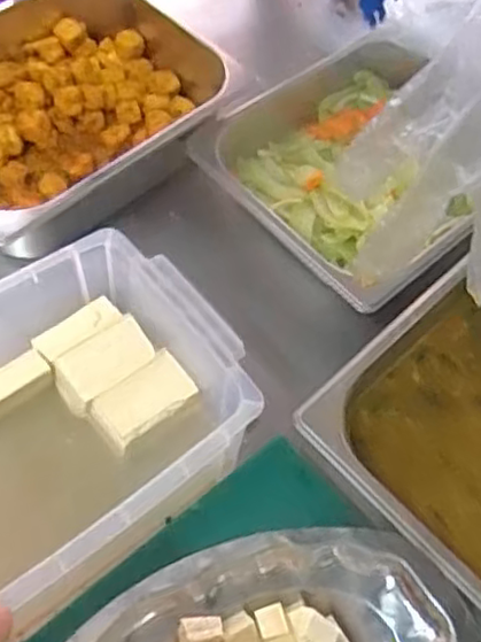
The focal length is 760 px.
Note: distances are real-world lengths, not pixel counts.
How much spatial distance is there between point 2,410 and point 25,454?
0.044m

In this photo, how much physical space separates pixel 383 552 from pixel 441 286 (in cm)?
26.1

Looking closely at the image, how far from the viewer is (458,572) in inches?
23.16

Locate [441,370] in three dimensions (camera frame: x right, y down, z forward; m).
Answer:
(0.193, 0.046, 0.725)

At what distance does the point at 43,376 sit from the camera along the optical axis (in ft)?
2.259

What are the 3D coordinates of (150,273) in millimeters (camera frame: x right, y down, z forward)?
(-75, -40, 639)

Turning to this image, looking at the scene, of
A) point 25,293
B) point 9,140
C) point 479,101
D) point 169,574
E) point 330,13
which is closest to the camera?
point 479,101

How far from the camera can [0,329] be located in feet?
2.189

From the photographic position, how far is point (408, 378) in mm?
718

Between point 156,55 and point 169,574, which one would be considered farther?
point 156,55

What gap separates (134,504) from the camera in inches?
21.18

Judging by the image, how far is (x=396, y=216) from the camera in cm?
41.3

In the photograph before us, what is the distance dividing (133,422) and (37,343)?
11.7 centimetres

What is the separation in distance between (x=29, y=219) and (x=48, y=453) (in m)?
0.210

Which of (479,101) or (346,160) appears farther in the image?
(346,160)

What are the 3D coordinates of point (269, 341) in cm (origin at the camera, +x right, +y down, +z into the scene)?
(3.3, 2.2, 86.5)

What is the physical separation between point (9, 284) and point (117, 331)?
0.110 m

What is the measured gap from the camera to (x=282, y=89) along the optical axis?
87.8 cm

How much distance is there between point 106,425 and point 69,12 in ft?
1.792

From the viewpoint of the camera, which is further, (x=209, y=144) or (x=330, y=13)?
(x=330, y=13)

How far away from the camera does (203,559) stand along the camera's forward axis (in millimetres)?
584

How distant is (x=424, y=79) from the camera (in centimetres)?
38.3

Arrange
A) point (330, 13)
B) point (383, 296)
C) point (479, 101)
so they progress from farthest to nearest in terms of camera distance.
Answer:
point (330, 13), point (383, 296), point (479, 101)
